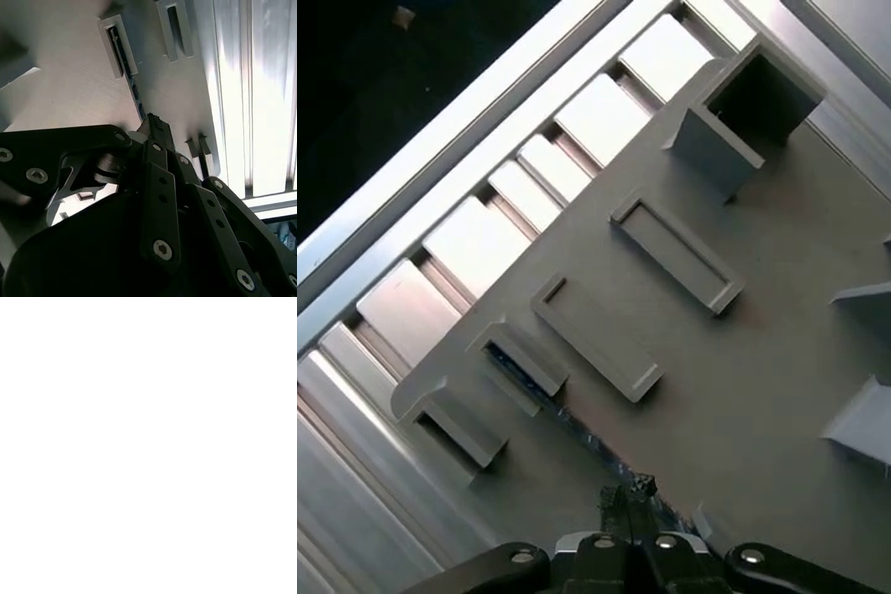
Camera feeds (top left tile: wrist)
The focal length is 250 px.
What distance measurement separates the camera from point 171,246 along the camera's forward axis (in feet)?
0.226

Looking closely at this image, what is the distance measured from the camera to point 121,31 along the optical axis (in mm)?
140

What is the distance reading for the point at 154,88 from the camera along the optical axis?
0.185 meters

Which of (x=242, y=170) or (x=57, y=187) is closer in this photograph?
(x=57, y=187)

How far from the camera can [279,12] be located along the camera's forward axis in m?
0.162

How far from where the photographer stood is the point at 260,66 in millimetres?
181

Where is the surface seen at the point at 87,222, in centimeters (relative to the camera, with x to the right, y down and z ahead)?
(-1.8, 2.2, 7.2)

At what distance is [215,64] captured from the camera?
17.9 cm

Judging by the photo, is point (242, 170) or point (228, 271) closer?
point (228, 271)

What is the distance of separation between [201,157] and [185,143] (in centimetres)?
2.0

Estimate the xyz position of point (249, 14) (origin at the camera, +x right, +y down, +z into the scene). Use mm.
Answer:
(66, -88, 162)

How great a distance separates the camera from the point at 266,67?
0.595ft

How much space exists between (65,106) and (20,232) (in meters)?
0.137

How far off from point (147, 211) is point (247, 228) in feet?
0.168

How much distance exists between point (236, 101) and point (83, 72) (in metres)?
0.119

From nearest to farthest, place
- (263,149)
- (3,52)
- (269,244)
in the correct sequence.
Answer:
(269,244) → (3,52) → (263,149)

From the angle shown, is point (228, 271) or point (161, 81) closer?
point (228, 271)

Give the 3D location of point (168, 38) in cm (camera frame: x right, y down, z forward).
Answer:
(1.2, -6.4, 14.2)

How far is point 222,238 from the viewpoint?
0.260ft

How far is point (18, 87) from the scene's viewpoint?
7.07 inches

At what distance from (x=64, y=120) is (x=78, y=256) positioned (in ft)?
0.499

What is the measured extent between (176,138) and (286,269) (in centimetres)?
13.6

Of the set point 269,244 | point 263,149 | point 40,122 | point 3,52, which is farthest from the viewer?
point 263,149
